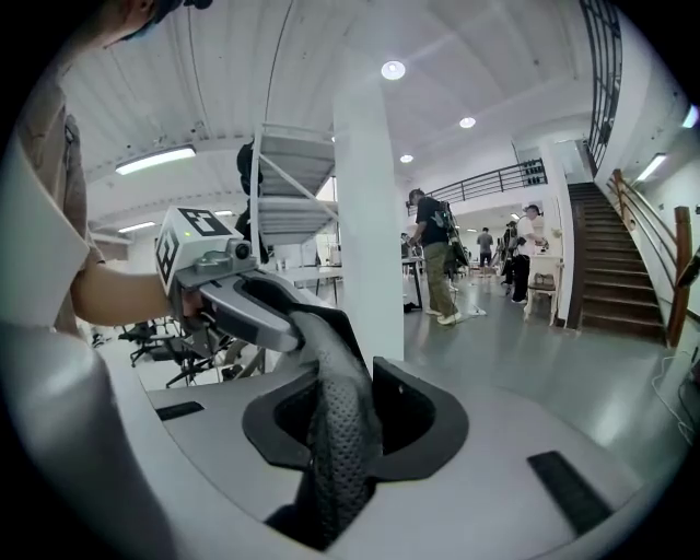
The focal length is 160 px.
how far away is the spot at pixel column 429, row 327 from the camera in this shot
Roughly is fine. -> 171 centimeters
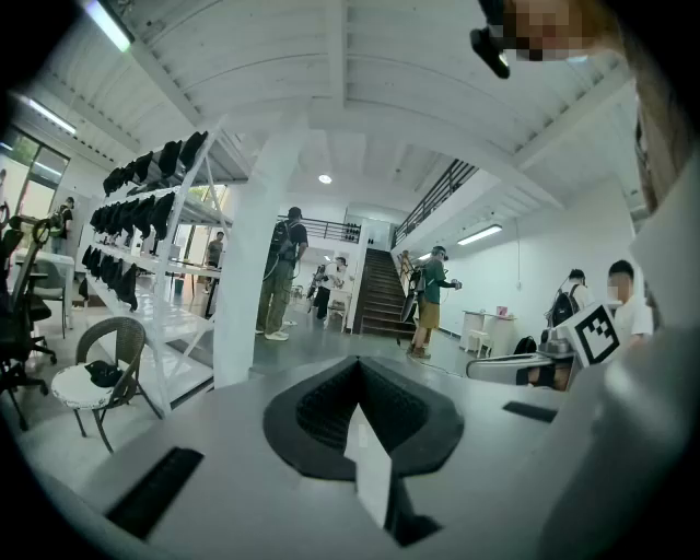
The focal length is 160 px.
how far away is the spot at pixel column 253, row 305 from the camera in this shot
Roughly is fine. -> 114 centimeters
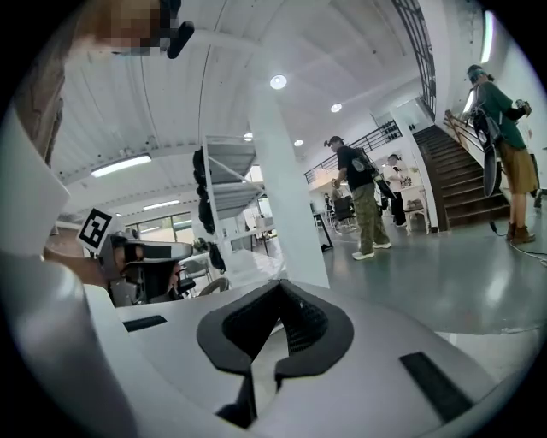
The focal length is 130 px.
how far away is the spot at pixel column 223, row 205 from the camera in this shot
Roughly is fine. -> 158 centimeters
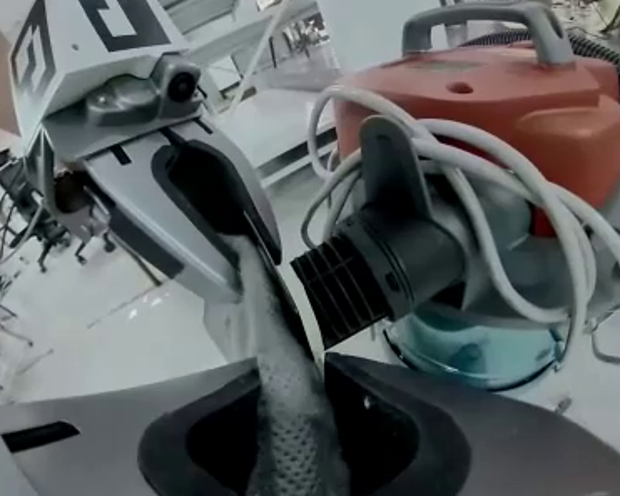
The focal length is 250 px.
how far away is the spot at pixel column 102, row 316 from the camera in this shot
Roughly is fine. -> 79 centimeters
